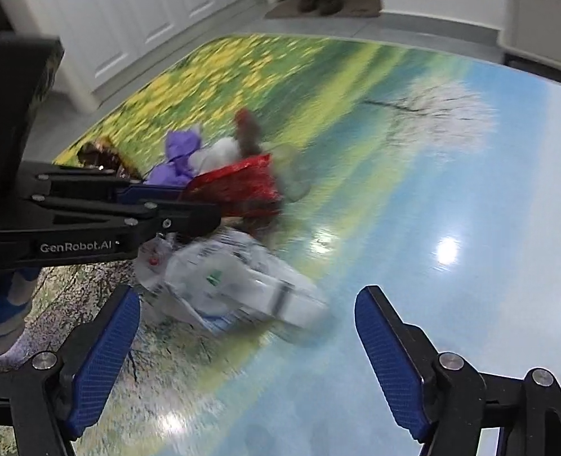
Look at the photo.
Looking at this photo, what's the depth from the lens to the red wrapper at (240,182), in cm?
Estimated at 20.2 centimetres.
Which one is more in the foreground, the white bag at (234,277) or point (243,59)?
the white bag at (234,277)
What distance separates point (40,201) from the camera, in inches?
Estimated at 5.5 inches.
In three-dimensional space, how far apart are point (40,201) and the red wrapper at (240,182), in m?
Close to 0.112 metres.
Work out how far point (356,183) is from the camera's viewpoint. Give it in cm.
I'd say 23.7 centimetres.
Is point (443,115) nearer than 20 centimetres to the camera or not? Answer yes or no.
no
